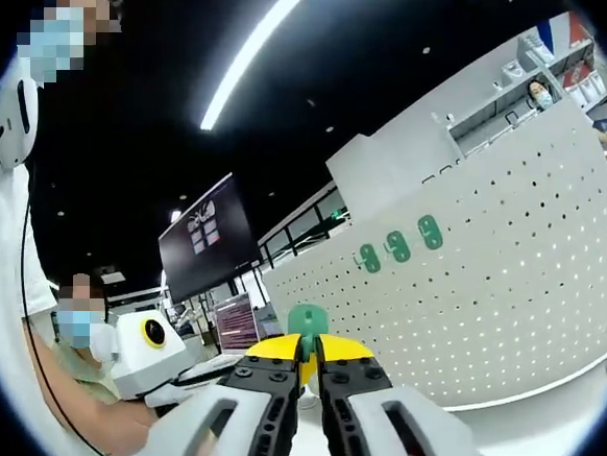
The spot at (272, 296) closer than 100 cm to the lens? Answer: yes
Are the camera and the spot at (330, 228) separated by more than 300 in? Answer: no
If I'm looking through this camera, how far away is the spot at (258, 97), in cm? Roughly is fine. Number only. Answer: 190
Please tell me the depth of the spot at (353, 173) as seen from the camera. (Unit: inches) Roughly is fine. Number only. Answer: 117
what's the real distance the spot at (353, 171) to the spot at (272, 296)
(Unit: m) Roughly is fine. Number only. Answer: 2.74
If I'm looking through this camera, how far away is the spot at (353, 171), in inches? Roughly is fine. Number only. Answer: 117
